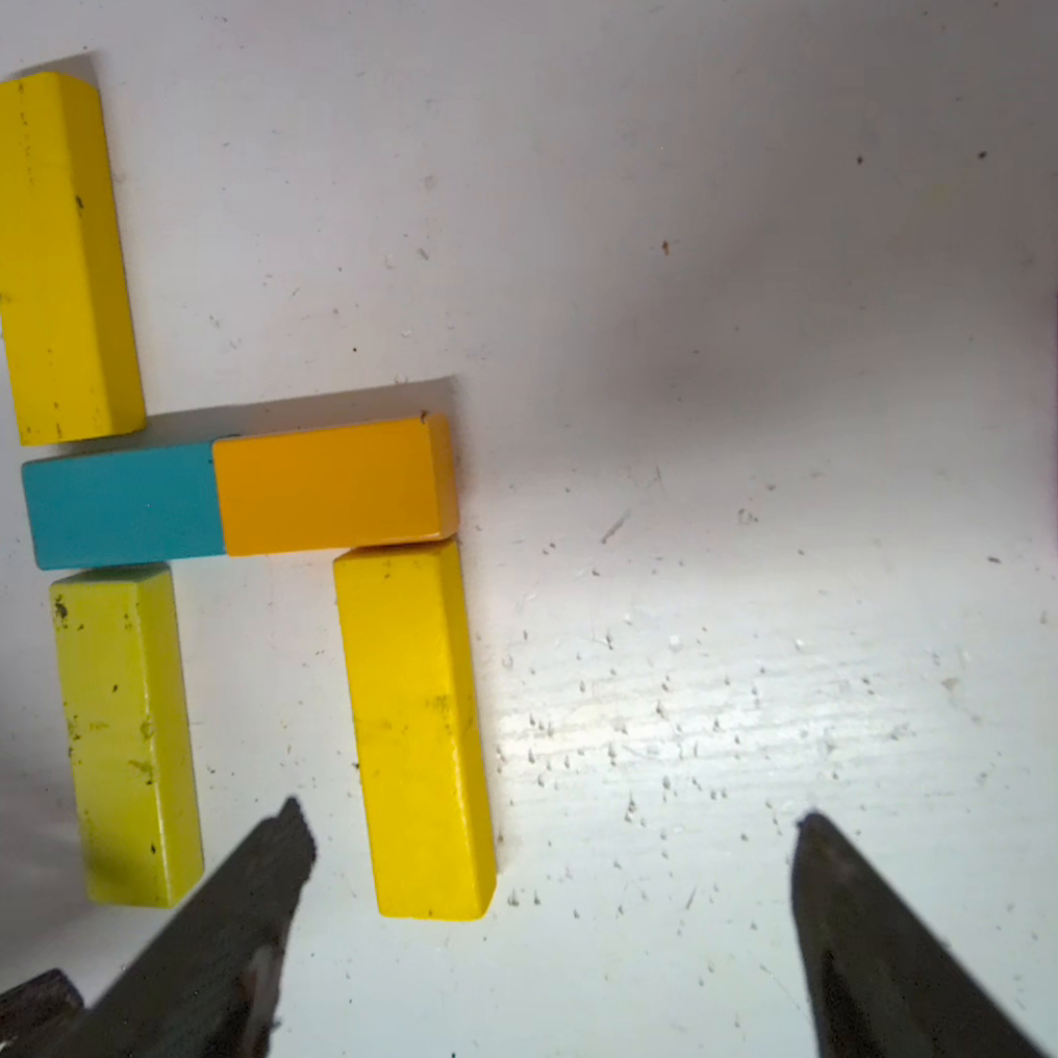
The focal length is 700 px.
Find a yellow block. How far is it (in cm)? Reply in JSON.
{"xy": [34, 118], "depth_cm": 18.1}
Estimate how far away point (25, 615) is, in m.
0.213
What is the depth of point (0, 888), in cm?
22.4
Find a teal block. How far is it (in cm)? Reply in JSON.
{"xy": [118, 508], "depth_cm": 18.7}
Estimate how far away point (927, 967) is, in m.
0.067
